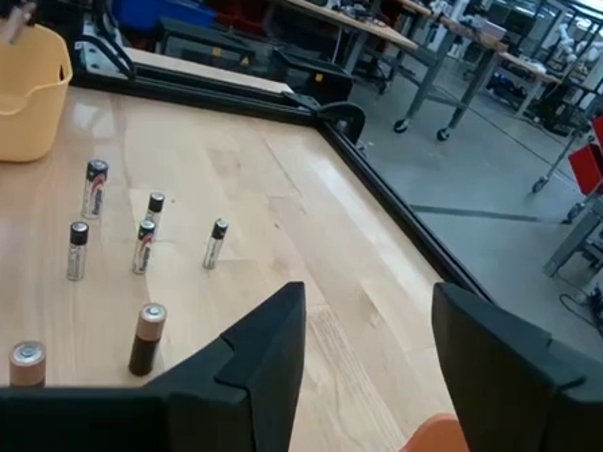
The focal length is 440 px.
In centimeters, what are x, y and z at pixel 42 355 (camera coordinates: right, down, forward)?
(-11.1, 5.6, 19.4)

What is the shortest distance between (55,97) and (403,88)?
3631mm

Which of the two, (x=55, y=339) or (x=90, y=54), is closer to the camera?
(x=55, y=339)

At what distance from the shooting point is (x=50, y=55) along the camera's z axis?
408mm

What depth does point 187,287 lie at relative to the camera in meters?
0.316

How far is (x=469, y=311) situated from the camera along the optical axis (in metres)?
0.084

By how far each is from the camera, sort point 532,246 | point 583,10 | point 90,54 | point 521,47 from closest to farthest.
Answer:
point 90,54
point 532,246
point 583,10
point 521,47

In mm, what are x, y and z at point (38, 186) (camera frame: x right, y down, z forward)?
(-203, -31, 348)

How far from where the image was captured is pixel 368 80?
3.645 meters

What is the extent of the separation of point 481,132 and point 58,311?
4297mm

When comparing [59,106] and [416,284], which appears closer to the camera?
[59,106]

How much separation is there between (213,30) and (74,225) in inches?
78.09

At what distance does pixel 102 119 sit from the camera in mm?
463

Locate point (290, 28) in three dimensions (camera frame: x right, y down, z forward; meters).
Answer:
(-0.064, -1.185, 2.602)

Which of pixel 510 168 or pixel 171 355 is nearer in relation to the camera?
pixel 171 355

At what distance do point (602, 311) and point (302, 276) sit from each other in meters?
2.267

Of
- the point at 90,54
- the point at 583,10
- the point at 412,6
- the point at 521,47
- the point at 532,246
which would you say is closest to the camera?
the point at 90,54

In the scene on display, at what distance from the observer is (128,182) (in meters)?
0.391

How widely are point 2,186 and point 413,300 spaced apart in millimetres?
343

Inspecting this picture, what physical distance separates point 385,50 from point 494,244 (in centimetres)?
207.4

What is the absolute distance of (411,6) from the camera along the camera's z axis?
116.99 inches

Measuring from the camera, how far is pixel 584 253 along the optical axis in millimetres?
2222

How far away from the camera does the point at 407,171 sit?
103.42 inches
